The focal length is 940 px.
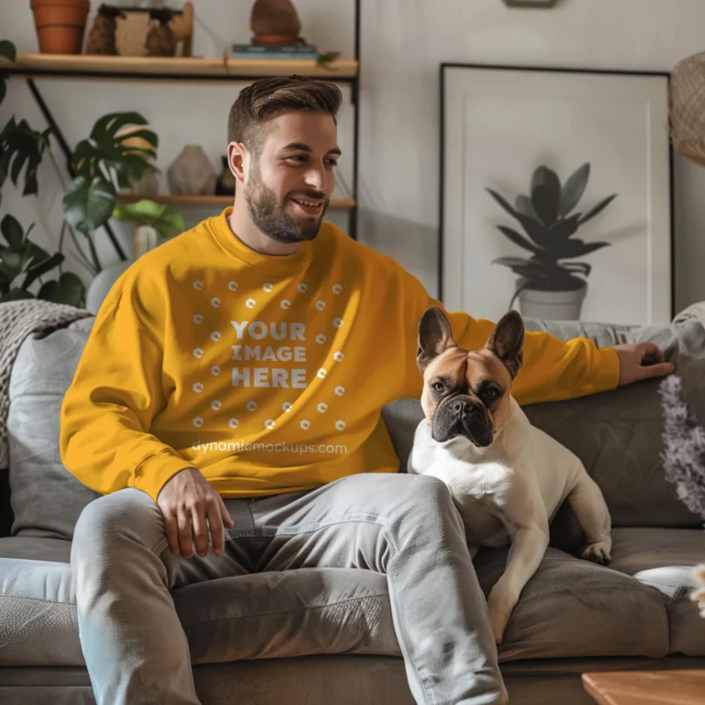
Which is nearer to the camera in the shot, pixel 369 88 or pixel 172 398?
pixel 172 398

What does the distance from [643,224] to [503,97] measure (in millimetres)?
744

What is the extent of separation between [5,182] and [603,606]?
286 centimetres

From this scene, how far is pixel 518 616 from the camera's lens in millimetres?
1589

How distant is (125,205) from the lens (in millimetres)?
3404

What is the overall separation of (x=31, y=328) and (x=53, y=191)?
1524mm

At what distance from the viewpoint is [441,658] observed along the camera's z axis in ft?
4.51

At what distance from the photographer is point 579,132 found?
3711 millimetres

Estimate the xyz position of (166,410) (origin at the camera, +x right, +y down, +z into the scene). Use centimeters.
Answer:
(-37, 12, 188)

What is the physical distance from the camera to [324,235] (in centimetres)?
210

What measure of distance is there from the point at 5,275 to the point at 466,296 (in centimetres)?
172

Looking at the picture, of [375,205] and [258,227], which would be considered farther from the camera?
[375,205]

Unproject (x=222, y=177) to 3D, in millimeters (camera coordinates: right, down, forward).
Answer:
(-492, -662, 3555)

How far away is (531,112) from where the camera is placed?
12.1 ft

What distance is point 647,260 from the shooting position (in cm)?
371

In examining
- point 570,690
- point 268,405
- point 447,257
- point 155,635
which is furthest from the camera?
point 447,257

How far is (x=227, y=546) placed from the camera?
1.75 m

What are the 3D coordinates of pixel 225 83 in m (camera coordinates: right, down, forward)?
(-0.49, -1.05, 3.64)

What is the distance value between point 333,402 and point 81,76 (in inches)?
90.2

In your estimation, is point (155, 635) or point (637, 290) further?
point (637, 290)

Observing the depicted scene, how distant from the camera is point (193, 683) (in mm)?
1419

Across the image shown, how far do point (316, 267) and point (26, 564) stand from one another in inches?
33.0

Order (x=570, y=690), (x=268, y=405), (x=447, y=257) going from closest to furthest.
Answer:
(x=570, y=690) → (x=268, y=405) → (x=447, y=257)
